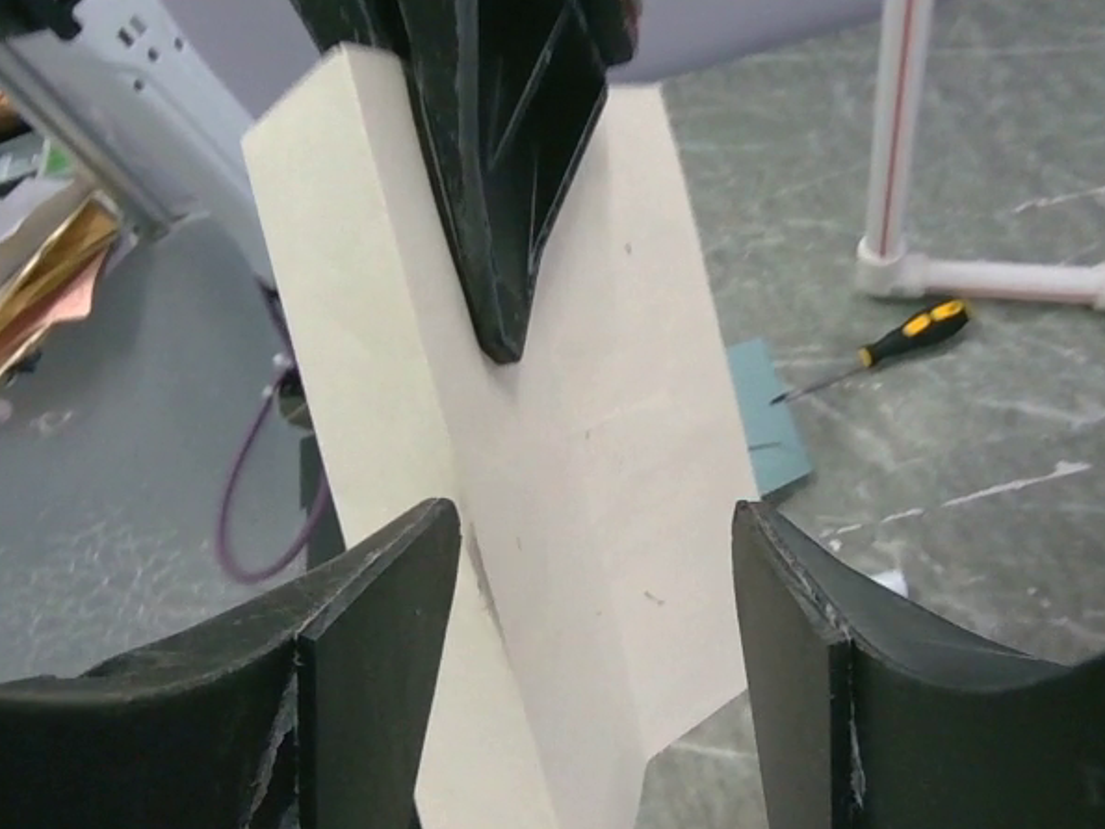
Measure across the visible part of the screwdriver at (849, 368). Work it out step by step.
Real span: about 14.9 cm
Opposite edges: (780, 403), (966, 310)
Apparent span = sqrt((966 - 780)^2 + (403 - 310)^2) = 208 px
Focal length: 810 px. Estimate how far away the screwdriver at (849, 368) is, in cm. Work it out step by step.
Distance = focal length * real span / apparent span = 810 * 14.9 / 208 = 58.0 cm
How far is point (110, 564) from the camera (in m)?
0.637
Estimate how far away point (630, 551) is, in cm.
20.7
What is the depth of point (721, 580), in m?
0.228
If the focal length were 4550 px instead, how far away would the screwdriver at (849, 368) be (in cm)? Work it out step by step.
Distance = focal length * real span / apparent span = 4550 * 14.9 / 208 = 325.9 cm
